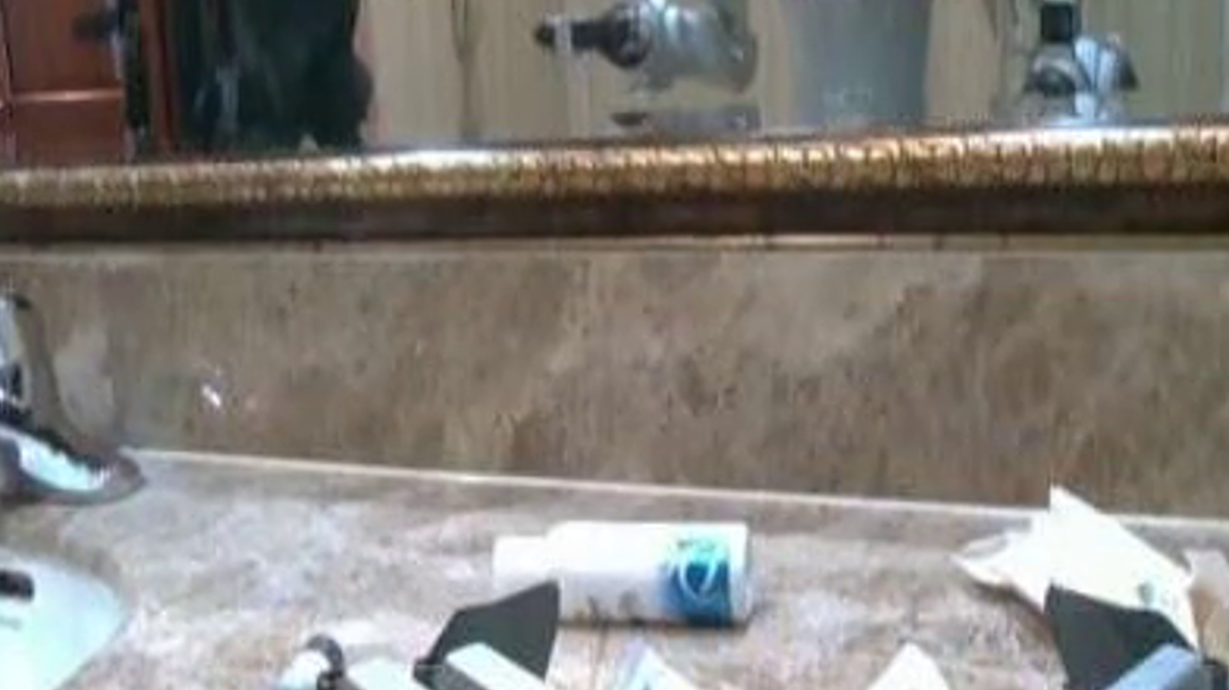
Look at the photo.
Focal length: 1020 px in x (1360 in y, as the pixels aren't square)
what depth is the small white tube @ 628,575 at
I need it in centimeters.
The small white tube @ 628,575 sits about 53.4 centimeters away.
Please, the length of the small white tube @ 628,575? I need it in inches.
I'd say 5.5 inches.
